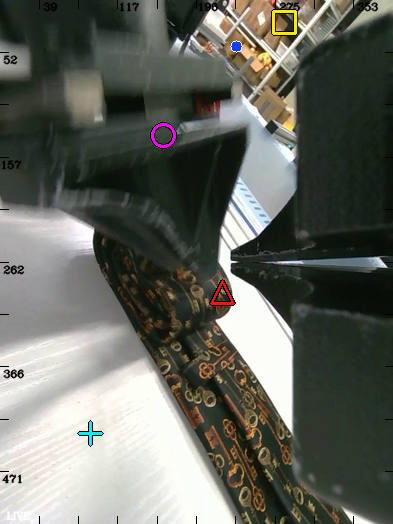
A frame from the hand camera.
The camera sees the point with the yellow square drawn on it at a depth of 139.0 inches.
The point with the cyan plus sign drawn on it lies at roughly 5.3 inches from the camera.
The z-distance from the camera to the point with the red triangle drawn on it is 7.4 inches.
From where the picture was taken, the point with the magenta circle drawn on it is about 3.8 inches away.
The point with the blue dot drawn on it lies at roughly 140.3 inches from the camera.
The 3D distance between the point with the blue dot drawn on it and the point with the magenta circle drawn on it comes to 165.9 inches.
